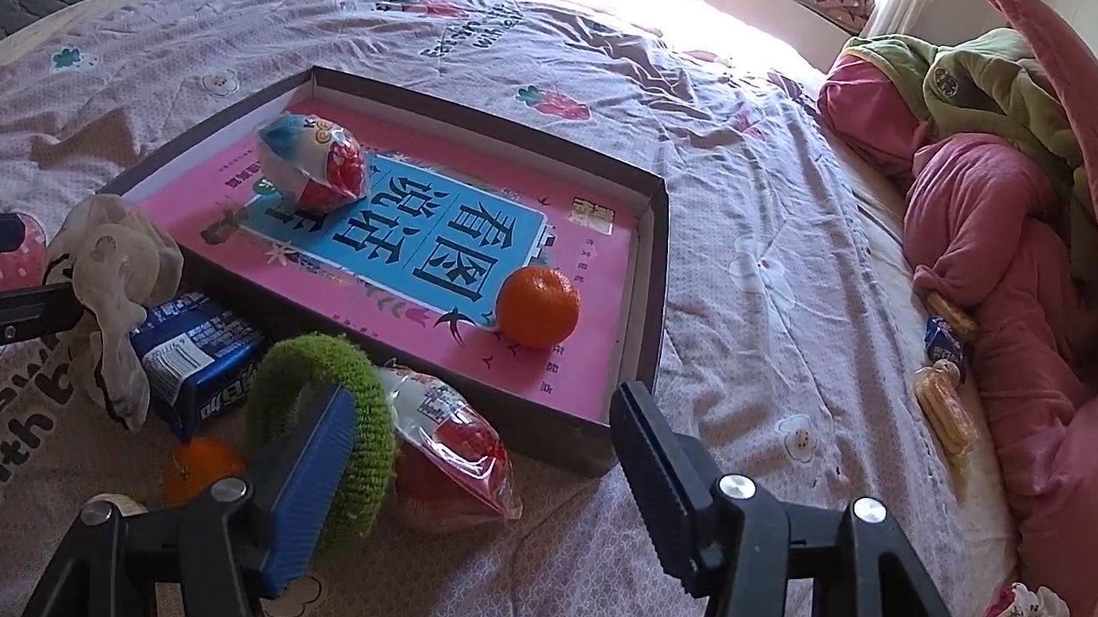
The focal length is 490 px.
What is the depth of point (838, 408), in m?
0.245
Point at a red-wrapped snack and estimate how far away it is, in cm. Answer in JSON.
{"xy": [453, 473], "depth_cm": 13.5}
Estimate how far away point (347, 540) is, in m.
0.121
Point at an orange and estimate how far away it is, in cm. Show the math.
Position in the image: (537, 305)
Endpoints: (496, 307), (579, 307)
Apparent span = 579 - 496 = 83 px
Physical span ≈ 3.8 cm
Depth = focal length * physical span / apparent span = 490 * 3.8 / 83 = 22.4 cm
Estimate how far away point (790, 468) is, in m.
0.210
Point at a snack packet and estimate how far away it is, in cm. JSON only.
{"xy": [312, 159], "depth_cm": 24.1}
